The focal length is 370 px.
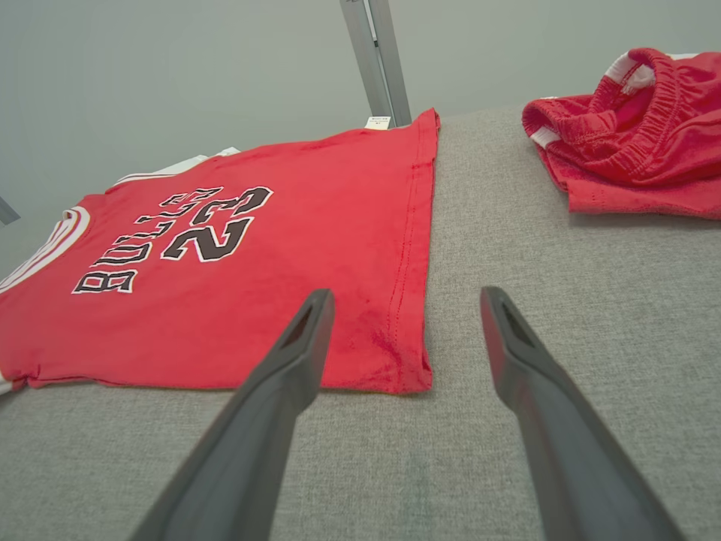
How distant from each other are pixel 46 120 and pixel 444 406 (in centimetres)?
99.4

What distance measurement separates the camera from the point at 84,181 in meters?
0.875

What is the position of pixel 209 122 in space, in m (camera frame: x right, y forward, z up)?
(-0.293, 0.740, 0.288)

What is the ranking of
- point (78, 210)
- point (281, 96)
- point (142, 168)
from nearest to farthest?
point (78, 210), point (281, 96), point (142, 168)

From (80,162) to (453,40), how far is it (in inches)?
32.04

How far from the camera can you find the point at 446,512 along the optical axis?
132 millimetres

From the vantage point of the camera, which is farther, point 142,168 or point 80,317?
point 142,168

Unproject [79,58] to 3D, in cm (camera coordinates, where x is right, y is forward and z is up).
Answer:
(-51.2, 69.0, 38.5)

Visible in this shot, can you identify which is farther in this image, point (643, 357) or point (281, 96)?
point (281, 96)

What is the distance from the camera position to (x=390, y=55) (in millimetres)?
620

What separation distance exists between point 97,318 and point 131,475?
0.128 m

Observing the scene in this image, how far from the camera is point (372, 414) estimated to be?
0.163 meters

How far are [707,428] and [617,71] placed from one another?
239mm

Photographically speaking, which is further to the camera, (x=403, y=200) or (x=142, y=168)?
(x=142, y=168)

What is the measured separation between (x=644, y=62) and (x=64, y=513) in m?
0.425

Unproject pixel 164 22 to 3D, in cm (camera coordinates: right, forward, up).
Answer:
(-32.8, 63.1, 41.5)

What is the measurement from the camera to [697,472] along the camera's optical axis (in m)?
0.114

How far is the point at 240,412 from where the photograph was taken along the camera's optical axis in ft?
0.224

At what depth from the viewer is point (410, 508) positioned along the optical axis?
13.6 cm

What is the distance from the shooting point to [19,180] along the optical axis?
0.896 metres

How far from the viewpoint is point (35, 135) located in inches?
31.85

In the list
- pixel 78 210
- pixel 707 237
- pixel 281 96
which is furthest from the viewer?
pixel 281 96

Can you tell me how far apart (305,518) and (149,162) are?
2.827ft
